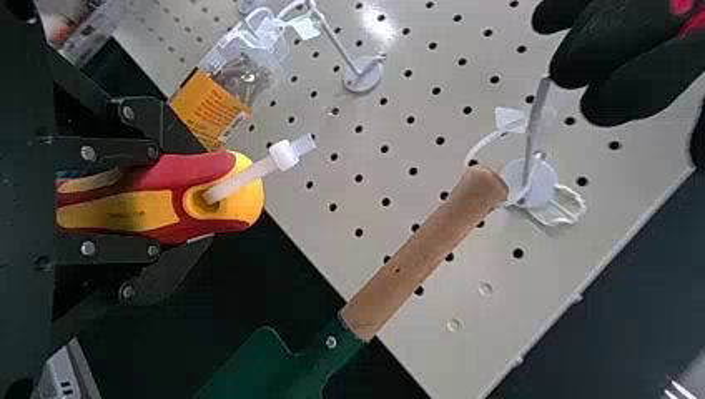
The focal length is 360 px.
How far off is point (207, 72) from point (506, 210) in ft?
0.63

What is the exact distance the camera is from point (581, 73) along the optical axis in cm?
11.7

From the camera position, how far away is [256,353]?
170 mm

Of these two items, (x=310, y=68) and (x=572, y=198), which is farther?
(x=310, y=68)

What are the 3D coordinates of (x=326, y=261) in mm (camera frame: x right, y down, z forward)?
(-23, 47, 263)

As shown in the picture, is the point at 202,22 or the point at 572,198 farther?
the point at 202,22

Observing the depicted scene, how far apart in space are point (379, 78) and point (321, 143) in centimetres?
7.0

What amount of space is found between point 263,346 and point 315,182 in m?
0.14

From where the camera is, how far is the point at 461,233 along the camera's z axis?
15.1 cm

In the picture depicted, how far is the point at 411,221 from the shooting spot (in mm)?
249

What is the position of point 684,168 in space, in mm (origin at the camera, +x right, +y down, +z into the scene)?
(183, -16, 202)

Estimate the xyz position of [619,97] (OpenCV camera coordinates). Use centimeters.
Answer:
(7.7, -3.0, 10.6)

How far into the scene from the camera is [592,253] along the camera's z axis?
0.677 ft

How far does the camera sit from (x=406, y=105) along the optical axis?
27.6 cm

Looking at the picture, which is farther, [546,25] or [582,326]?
[582,326]

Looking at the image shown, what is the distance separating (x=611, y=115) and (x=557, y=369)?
0.15m

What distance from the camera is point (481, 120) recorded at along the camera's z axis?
0.25 m

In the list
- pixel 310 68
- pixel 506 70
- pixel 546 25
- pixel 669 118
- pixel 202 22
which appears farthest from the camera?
pixel 202 22

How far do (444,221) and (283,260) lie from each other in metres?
0.18

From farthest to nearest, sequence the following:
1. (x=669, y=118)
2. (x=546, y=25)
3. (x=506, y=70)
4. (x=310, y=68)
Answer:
(x=310, y=68) > (x=506, y=70) > (x=669, y=118) > (x=546, y=25)

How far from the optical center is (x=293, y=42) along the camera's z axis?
339mm

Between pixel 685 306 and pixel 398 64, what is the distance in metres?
0.24

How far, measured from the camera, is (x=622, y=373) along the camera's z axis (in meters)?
0.19
